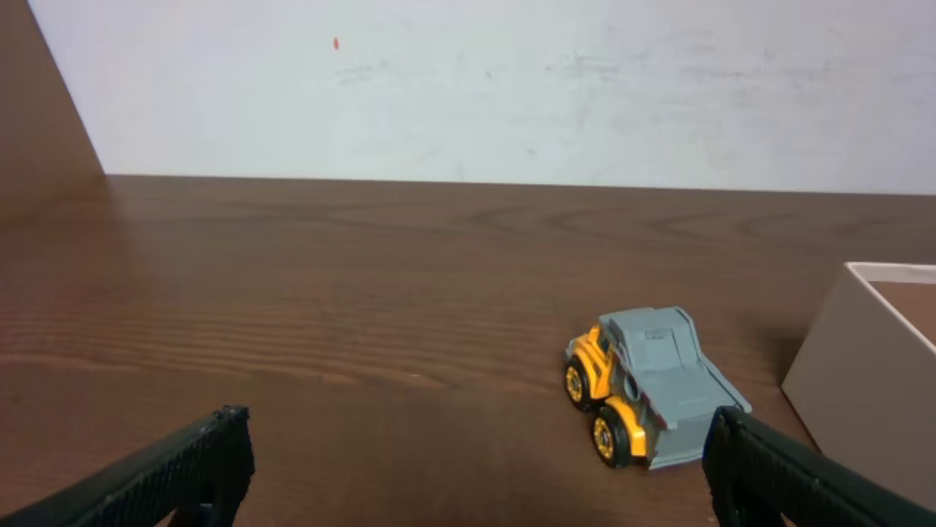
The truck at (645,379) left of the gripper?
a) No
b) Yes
a
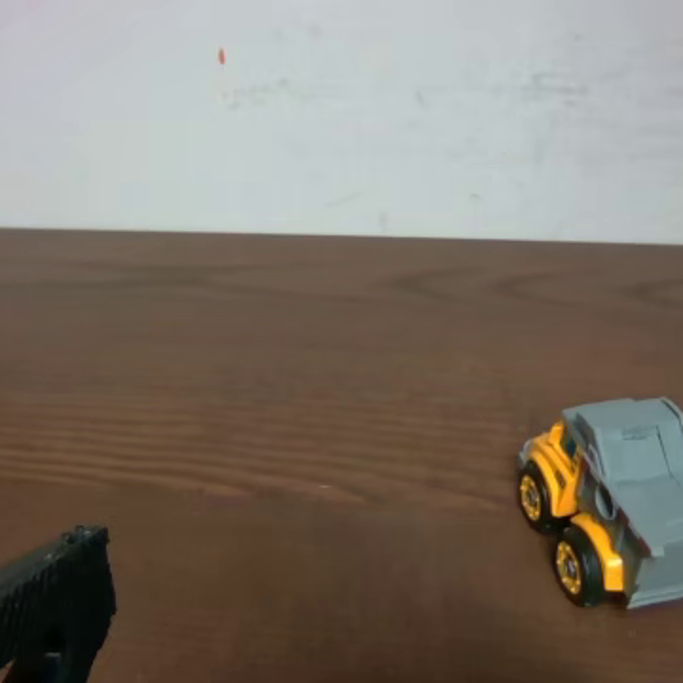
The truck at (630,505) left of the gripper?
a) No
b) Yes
a
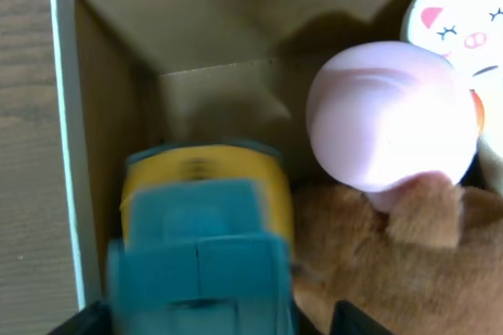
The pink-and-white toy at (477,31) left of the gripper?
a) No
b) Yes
a
